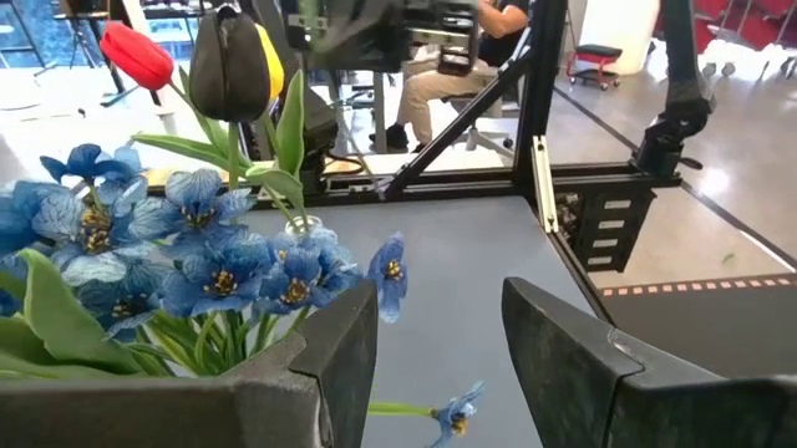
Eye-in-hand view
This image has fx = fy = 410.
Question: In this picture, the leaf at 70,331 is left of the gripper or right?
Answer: left

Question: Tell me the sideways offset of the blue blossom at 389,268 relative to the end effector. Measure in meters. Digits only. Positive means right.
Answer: -0.016

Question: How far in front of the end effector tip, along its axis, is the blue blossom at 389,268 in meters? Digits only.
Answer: 0.059

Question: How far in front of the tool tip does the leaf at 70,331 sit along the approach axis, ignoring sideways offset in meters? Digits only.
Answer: 0.006

